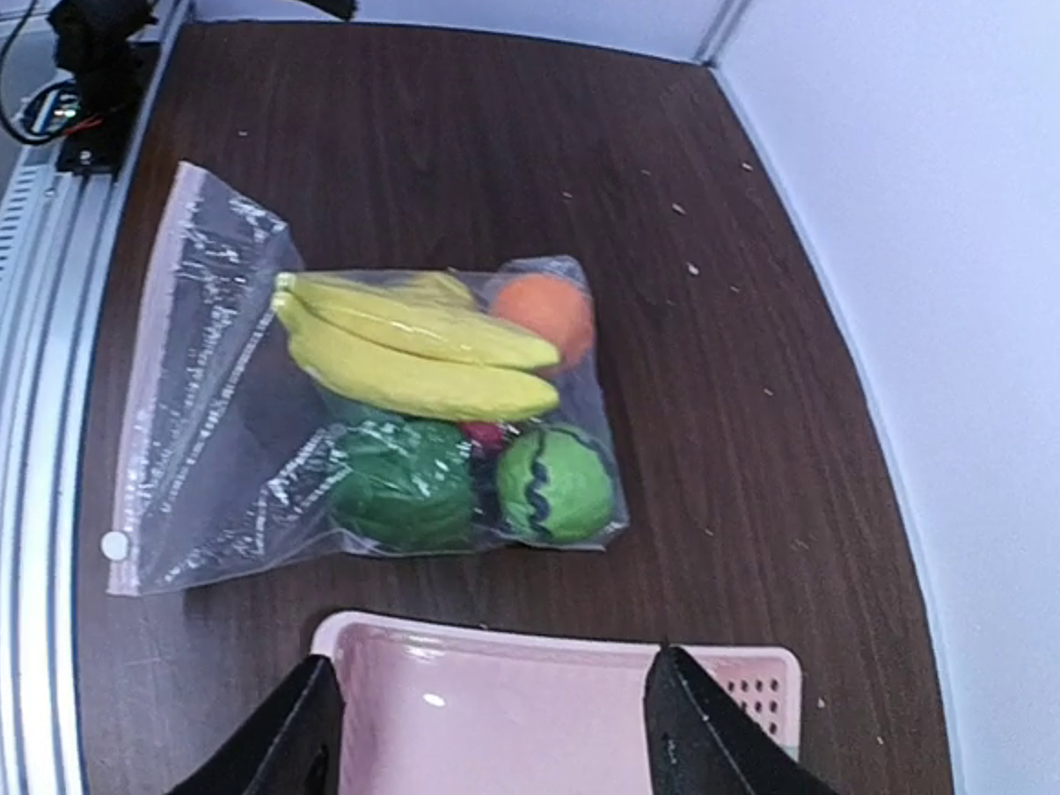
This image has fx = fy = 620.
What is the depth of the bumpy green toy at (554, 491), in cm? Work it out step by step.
True size ≈ 7.3 cm
Edge pixels: (535, 432), (572, 543)
Apparent size = sqrt((572 - 535)^2 + (543 - 432)^2) = 117 px
Distance from the camera = focal length * true size / apparent size = 620 * 7.3 / 117 = 38.7 cm
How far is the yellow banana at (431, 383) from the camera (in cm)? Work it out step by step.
True size ≈ 14.0 cm
Edge pixels: (290, 335), (528, 417)
Apparent size = sqrt((528 - 290)^2 + (417 - 335)^2) = 252 px
Distance from the camera = focal length * true size / apparent size = 620 * 14.0 / 252 = 34.4 cm
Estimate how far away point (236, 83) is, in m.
0.565
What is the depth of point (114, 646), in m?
0.317
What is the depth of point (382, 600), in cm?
37.6
